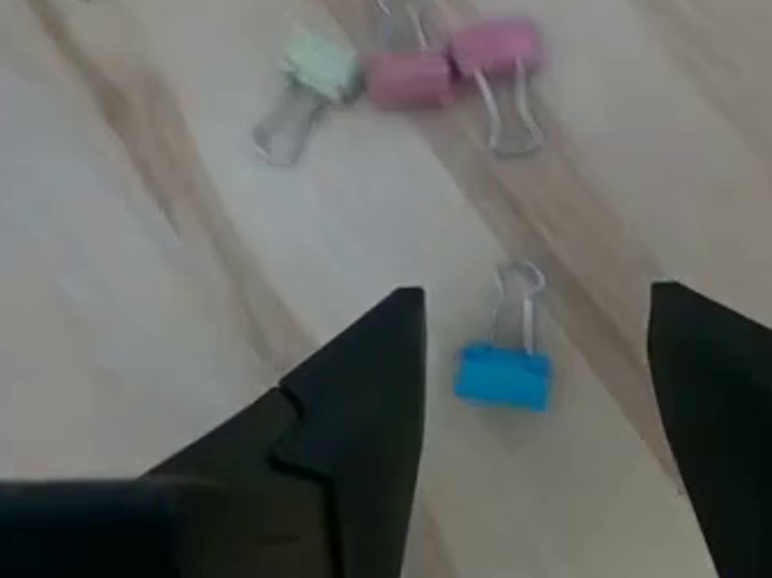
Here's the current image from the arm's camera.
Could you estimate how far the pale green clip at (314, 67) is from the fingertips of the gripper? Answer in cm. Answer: 6
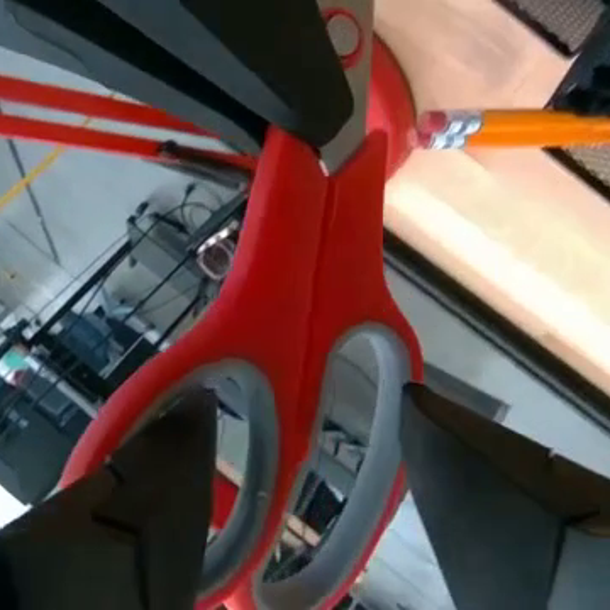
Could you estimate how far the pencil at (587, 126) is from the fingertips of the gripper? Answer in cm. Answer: 15
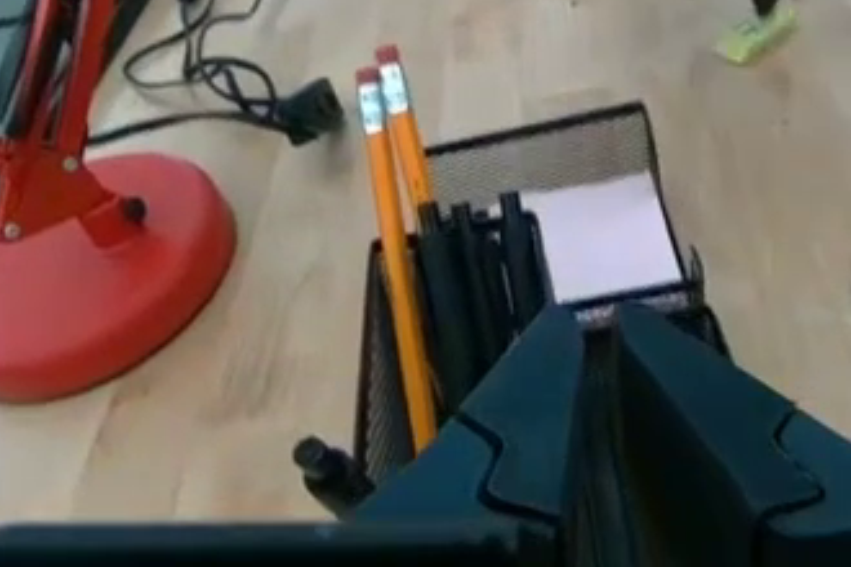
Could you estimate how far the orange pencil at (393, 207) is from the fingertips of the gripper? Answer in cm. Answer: 14
